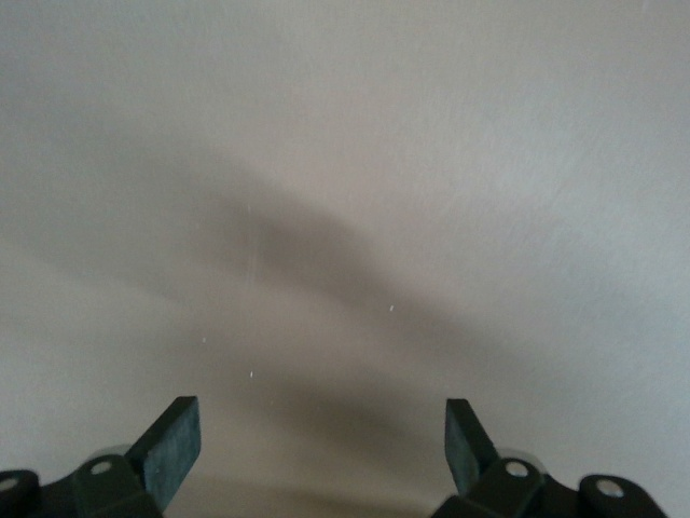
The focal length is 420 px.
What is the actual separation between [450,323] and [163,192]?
0.173m

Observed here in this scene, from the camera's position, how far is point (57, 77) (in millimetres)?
198

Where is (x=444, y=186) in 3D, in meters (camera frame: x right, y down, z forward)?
(0.049, -0.040, 0.215)

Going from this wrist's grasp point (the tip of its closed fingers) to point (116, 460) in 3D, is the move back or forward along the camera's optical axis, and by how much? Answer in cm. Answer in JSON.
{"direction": "back", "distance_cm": 5.7}

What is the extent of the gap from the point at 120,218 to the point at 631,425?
13.19 inches

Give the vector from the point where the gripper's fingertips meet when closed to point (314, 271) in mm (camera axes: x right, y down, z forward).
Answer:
(-9, -58, 68)

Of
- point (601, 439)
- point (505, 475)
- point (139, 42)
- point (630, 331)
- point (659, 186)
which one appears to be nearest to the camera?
point (505, 475)

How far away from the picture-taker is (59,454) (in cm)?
28.1

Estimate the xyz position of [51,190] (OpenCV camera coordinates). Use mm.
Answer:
(-156, -38, 217)

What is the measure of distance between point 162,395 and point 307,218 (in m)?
0.150

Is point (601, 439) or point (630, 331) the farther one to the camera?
point (601, 439)

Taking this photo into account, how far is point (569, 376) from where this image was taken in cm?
25.5

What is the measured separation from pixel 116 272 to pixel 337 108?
0.152 metres

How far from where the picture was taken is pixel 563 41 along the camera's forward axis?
191mm

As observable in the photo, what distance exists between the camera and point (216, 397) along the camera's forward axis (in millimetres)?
263

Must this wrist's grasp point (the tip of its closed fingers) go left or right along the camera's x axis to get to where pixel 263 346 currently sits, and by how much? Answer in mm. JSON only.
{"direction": "left", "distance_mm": 40}

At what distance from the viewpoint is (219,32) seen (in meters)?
0.191

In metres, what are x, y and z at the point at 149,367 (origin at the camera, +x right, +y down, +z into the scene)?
(-0.123, 0.064, 0.256)

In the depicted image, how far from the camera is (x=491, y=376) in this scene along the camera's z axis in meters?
0.256

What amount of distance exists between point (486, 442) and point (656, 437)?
0.231 m

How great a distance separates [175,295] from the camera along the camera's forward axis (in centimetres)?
23.8

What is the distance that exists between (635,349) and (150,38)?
0.311 m

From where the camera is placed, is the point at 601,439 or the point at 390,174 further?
the point at 601,439

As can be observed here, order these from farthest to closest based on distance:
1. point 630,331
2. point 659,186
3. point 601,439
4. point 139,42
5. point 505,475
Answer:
point 601,439
point 630,331
point 659,186
point 139,42
point 505,475

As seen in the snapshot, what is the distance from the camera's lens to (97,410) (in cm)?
26.8

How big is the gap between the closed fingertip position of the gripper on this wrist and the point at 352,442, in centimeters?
12.5

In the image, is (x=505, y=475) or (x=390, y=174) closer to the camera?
(x=505, y=475)
